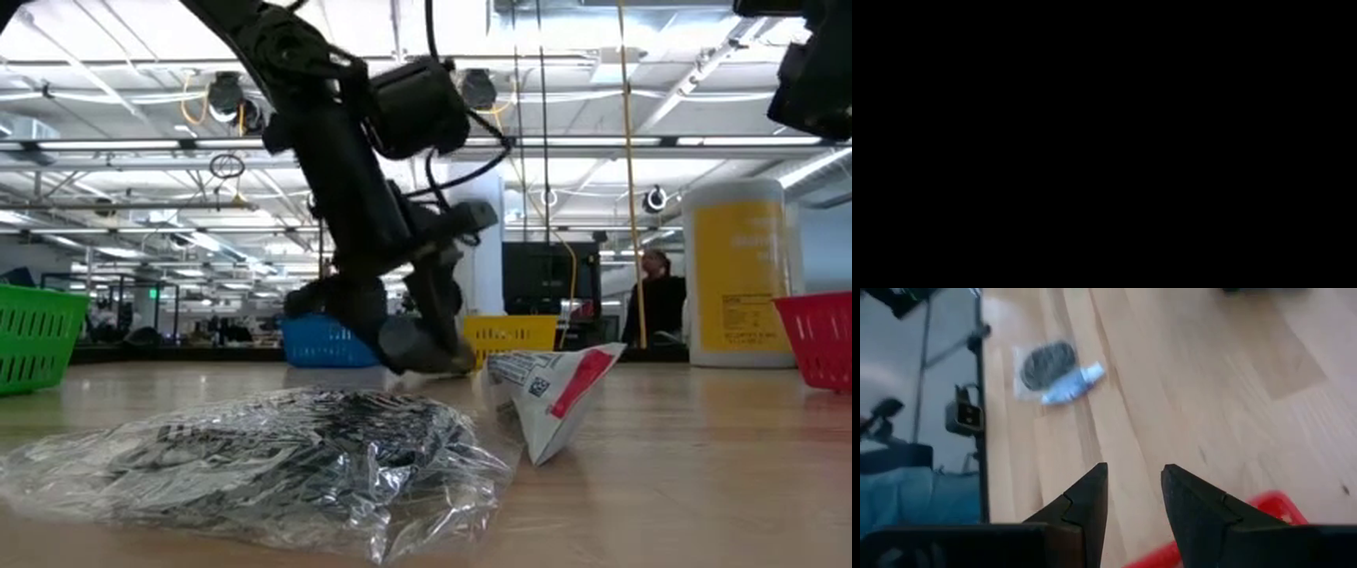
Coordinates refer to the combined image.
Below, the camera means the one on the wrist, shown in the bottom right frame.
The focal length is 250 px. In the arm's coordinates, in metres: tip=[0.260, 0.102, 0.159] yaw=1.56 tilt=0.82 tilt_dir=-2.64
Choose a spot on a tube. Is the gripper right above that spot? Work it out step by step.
Tube: pixel (1073, 381)
Spot straight below the gripper: (1196, 496)
Offset right in the picture ≈ -0.132 m
Offset up in the picture ≈ 0.145 m
Picture right, in the arm's axes = (cos(yaw), sin(yaw)) = (cos(1.56), sin(1.56)) = (0.011, 1.000)
Picture up, in the arm's axes = (-sin(yaw), cos(yaw)) = (-1.000, 0.011)
Move = offset right · picture right + offset up · picture up = -0.132 · (0.011, 1.000) + 0.145 · (-1.000, 0.011) = (-0.146, -0.130) m
Target = tip + move = (0.260, 0.102) + (-0.146, -0.130) = (0.114, -0.028) m
Distance to move = √((-0.146)² + (-0.130)²) = 0.195 m
Lined up (within 0.02 m)? 0.195 ≥ 0.02, so no
